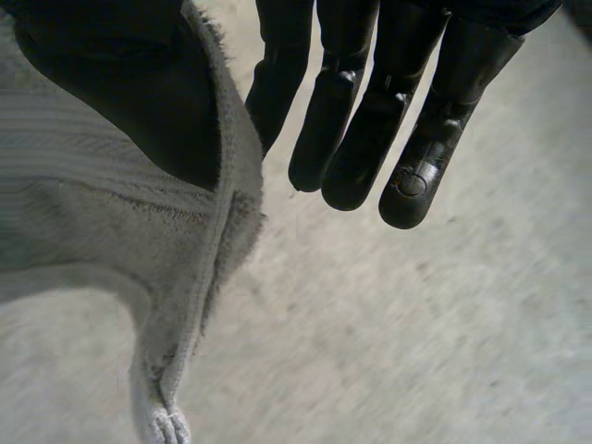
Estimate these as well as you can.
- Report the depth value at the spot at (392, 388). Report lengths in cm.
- 59.2 cm
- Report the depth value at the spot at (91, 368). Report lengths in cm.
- 47.7 cm
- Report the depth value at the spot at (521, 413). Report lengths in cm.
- 64.9 cm
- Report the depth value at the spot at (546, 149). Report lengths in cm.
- 83.2 cm
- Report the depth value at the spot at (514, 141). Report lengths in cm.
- 81.0 cm
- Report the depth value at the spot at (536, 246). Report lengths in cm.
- 75.4 cm
